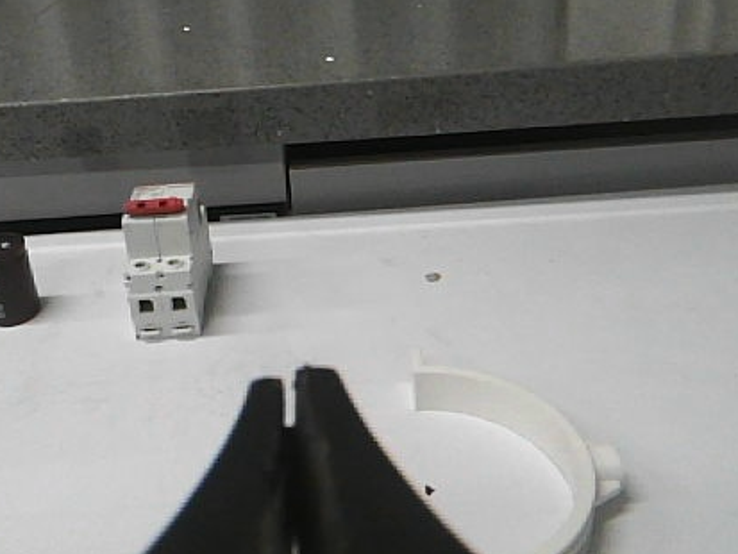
which nearer the spot at (x=526, y=95) or the spot at (x=351, y=467) ... spot at (x=351, y=467)
the spot at (x=624, y=113) depth (from camera) (inches) ... 21.6
Distance (the spot at (x=431, y=54), the spot at (x=583, y=99)) (inches) ... 3.8
sensor-to-spot at (x=431, y=54) distance (inches) ... 22.2
